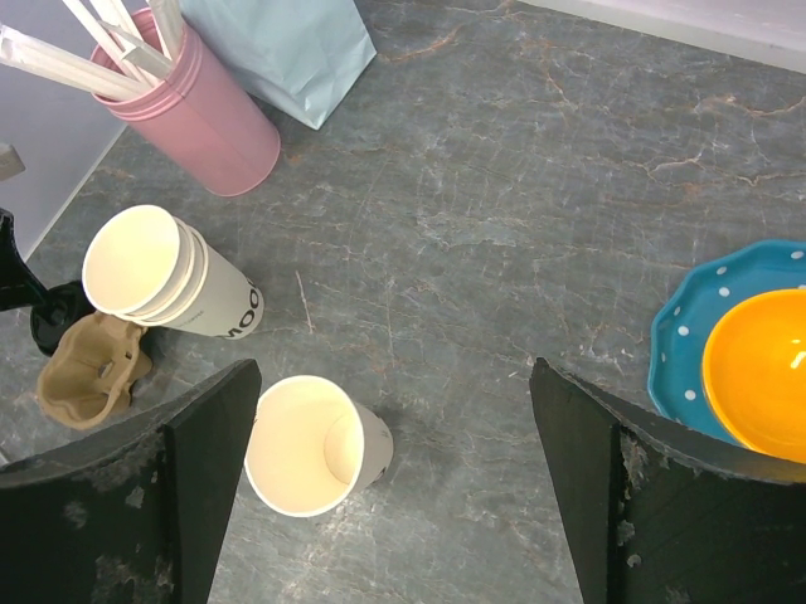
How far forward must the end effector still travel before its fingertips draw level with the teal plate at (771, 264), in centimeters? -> 17.4 centimeters
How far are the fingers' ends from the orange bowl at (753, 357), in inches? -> 11.6 inches
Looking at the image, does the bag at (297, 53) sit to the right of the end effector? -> no
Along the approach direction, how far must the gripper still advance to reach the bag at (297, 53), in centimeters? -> 40.3 centimeters
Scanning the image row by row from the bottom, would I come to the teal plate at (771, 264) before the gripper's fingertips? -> no
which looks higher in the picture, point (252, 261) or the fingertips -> point (252, 261)
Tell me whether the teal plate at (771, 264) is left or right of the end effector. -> right
